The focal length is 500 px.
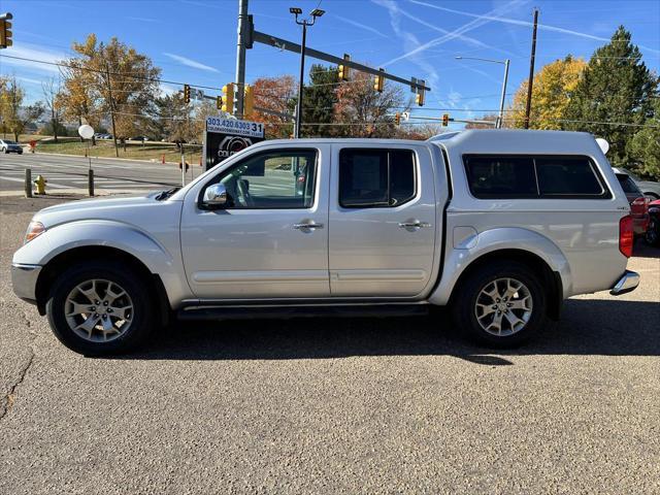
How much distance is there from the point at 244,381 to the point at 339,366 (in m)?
0.79

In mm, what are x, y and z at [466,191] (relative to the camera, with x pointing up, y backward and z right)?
(494, -4371, 1201)

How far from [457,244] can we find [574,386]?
4.69ft

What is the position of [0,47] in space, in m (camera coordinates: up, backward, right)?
(6.91, -17.22, -11.41)

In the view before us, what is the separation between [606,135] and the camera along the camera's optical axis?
3469 centimetres

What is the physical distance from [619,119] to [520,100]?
2614cm

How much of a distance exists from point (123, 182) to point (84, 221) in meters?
22.9

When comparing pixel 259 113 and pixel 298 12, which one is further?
pixel 259 113

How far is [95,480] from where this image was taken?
2582 millimetres

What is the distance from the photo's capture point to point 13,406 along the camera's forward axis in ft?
10.8

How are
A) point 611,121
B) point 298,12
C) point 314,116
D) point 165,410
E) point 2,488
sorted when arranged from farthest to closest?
point 314,116 → point 611,121 → point 298,12 → point 165,410 → point 2,488

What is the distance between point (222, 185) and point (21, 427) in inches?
84.8

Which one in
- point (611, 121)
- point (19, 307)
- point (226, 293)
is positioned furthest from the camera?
point (611, 121)

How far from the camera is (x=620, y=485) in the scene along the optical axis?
2605mm

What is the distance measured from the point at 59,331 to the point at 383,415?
2.74m

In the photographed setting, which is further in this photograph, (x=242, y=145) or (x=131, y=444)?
(x=242, y=145)

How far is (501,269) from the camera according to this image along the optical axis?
4391mm

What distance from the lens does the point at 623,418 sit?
3.31m

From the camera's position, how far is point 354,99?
54.7 metres

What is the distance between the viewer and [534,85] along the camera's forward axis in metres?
54.7

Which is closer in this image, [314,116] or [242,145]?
[242,145]

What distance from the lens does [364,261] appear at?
14.1 feet

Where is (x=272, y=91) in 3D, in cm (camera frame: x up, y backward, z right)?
(1922, -6119, -704)
